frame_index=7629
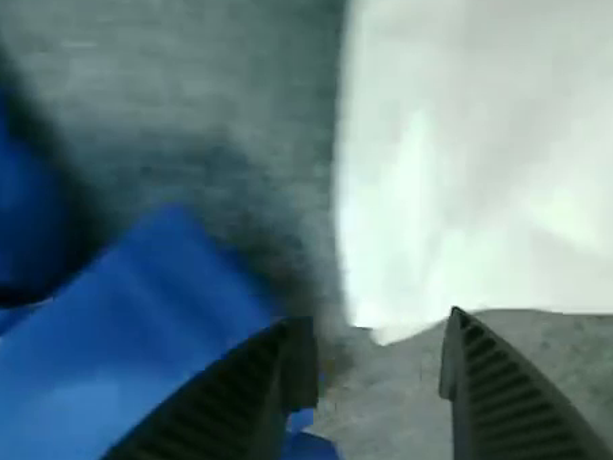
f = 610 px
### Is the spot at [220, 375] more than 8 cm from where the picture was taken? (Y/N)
Y

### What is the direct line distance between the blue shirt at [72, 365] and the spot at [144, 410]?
2.0 cm

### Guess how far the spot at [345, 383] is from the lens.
18.8 cm

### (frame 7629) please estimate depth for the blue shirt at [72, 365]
11.7 cm

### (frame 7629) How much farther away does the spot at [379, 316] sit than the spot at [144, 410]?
3.8 cm

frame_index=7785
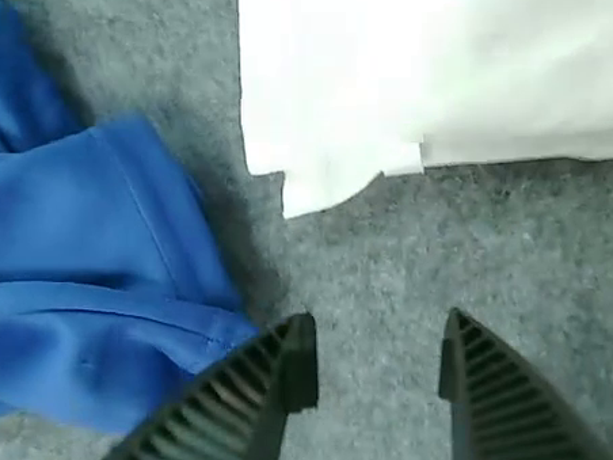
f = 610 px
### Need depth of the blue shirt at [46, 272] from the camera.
19.8 cm

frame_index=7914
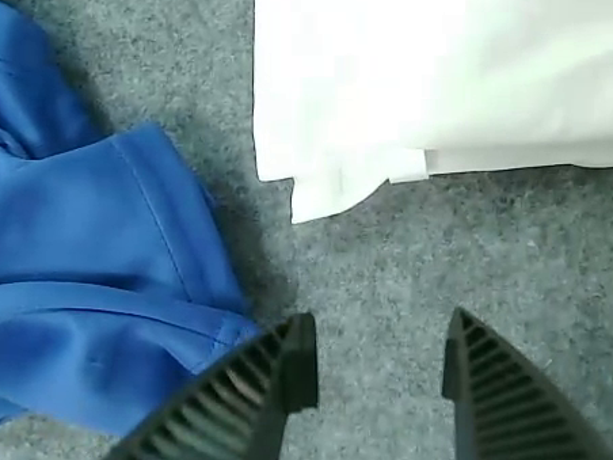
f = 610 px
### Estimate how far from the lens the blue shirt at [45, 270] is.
20.5 cm

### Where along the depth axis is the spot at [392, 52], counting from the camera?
20.5 cm

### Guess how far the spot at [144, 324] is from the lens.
20.2 cm

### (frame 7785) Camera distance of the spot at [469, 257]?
21.6 cm

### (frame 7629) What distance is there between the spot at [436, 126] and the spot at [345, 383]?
8.8 cm

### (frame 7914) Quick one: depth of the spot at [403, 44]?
20.3 cm

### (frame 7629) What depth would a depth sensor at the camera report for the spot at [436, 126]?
13.8 cm

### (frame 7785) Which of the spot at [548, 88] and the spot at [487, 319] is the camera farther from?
the spot at [487, 319]

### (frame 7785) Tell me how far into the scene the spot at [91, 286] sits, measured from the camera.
19.6 cm

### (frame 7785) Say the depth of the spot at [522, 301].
21.4 cm

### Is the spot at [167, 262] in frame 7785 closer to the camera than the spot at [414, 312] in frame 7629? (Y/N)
N

